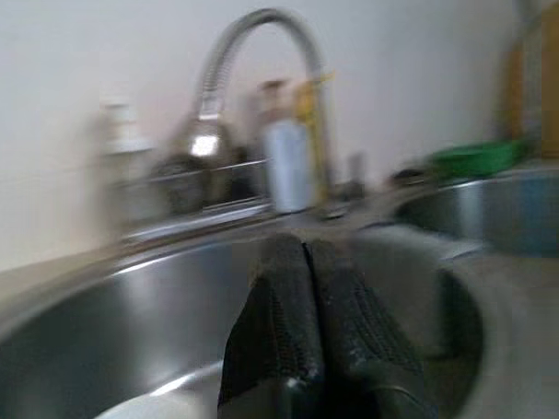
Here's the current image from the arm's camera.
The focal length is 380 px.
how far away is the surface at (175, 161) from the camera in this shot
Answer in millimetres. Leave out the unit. 468
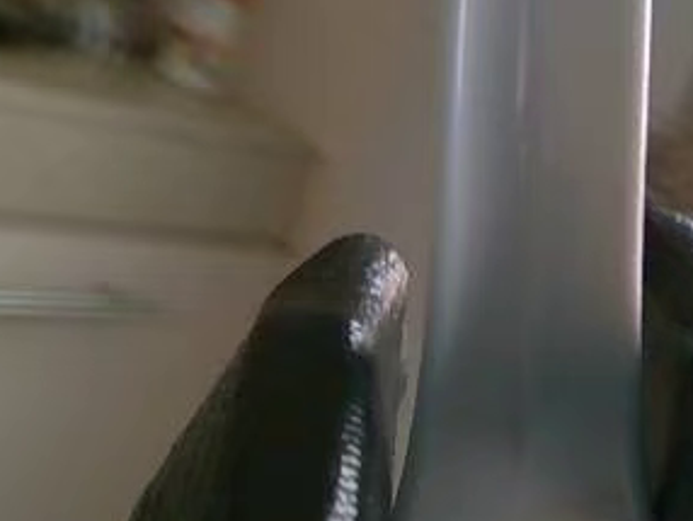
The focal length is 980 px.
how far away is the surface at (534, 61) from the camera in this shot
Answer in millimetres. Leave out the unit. 87
